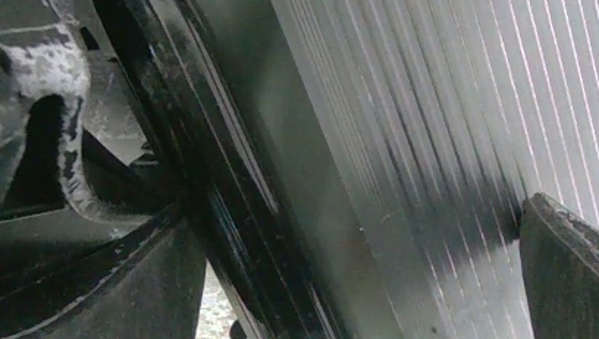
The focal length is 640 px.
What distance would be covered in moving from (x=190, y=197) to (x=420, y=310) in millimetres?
54

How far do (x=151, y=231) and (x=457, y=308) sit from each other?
6.8 centimetres

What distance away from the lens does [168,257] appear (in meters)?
0.12

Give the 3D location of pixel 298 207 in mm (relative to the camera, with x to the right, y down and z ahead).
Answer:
(0, 7, 125)

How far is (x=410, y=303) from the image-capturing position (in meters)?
0.14

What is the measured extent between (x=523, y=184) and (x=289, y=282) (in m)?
0.06

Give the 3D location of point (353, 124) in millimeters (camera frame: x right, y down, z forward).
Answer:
(10, -9, 119)

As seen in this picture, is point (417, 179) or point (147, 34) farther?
point (417, 179)

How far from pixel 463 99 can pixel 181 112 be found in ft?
0.18

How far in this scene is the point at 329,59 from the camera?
0.11 metres

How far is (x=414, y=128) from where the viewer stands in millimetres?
125

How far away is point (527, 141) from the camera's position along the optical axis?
0.452ft

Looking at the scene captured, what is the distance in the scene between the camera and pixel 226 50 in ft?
0.37

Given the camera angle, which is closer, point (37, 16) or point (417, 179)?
point (37, 16)

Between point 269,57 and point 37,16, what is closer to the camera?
point 37,16

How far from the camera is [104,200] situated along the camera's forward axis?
121 millimetres

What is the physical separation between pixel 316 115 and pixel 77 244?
4.7 cm

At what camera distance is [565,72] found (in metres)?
0.14

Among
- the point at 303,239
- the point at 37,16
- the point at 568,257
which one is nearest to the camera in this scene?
the point at 37,16

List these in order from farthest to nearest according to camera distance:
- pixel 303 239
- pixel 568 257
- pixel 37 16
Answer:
pixel 303 239 > pixel 568 257 > pixel 37 16

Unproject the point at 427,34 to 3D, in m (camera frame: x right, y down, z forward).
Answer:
(0.025, -0.026, 0.121)

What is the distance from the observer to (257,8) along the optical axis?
0.11 metres
